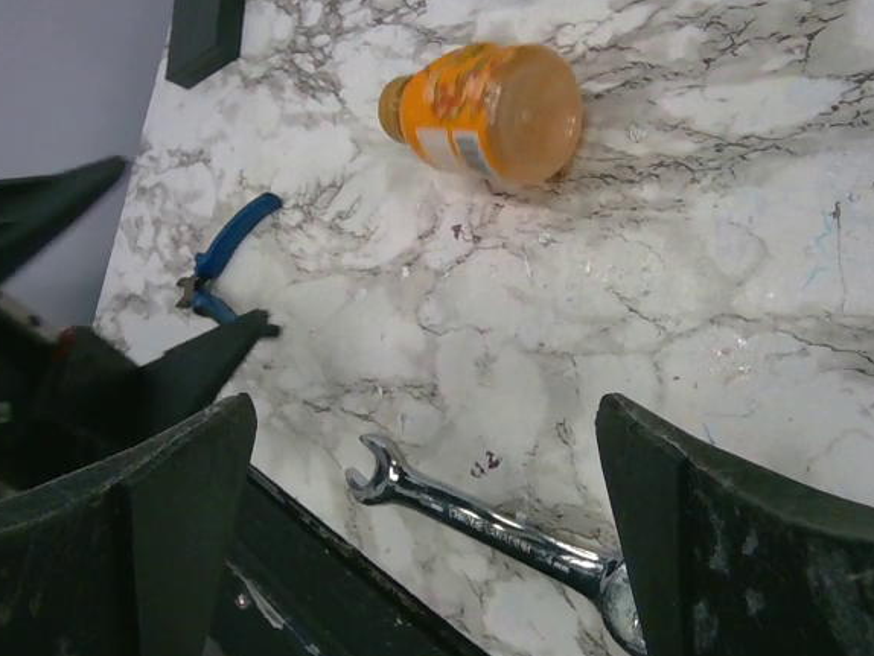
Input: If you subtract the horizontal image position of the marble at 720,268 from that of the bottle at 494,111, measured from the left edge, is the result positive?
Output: No
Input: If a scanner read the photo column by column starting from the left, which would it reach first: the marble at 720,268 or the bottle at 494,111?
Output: The bottle
